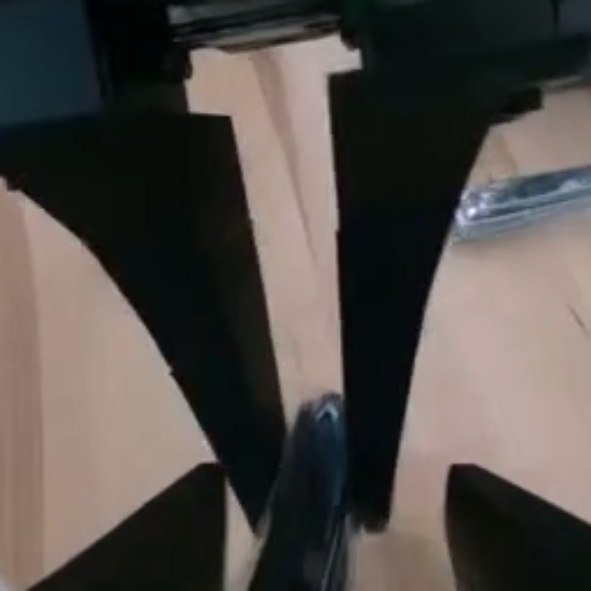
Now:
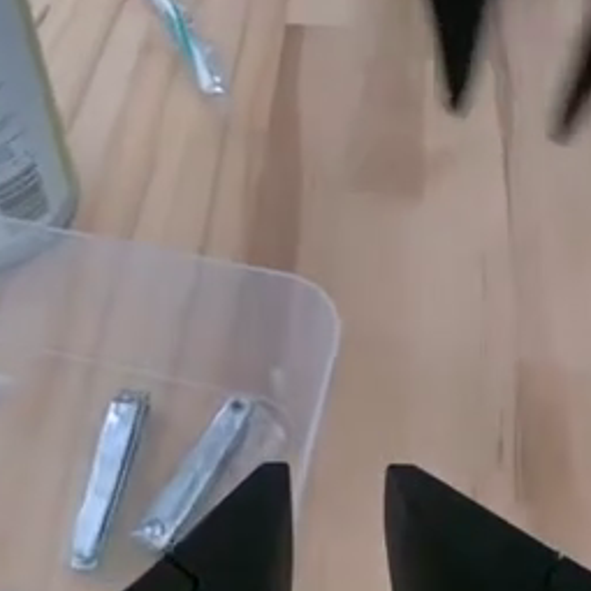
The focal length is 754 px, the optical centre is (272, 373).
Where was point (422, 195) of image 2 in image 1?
hidden
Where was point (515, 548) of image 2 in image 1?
on the gripper
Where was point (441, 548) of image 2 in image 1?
on the gripper
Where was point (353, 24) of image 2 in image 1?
hidden
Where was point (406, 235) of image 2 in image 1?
hidden
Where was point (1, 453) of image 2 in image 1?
out of view
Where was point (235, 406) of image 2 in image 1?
out of view
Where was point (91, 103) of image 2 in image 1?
out of view
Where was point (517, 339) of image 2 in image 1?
hidden
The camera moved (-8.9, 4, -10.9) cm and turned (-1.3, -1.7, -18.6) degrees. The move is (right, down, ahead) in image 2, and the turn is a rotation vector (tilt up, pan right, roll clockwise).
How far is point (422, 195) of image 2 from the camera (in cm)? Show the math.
Match in image 1: hidden, so can't triangulate
Depth ≈ 41.4 cm
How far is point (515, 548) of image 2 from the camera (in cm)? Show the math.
Match in image 1: it moves with the camera, so can't triangulate
Depth ≈ 7.8 cm
